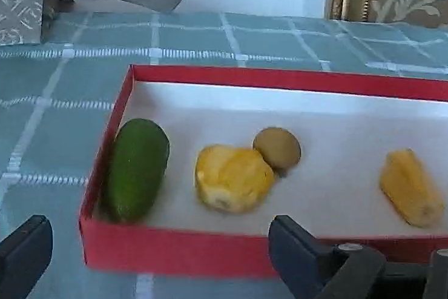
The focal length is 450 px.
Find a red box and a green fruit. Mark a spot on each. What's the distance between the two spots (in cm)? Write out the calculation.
Red box: at (389, 114), depth ~ 35.4 cm
Green fruit: at (140, 150), depth ~ 25.3 cm
Gap across the image ~ 20.8 cm
Depth gap = 35.4 - 25.3 = 10.1 cm
Distance = sqrt(gap across the image**2 + depth gap**2) = sqrt(20.8**2 + 10.1**2) = 23.1 cm
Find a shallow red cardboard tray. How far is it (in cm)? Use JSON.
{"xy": [120, 248], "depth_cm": 20.3}
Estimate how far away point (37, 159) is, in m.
0.30
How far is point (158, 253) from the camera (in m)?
0.20
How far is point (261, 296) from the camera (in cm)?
20.3
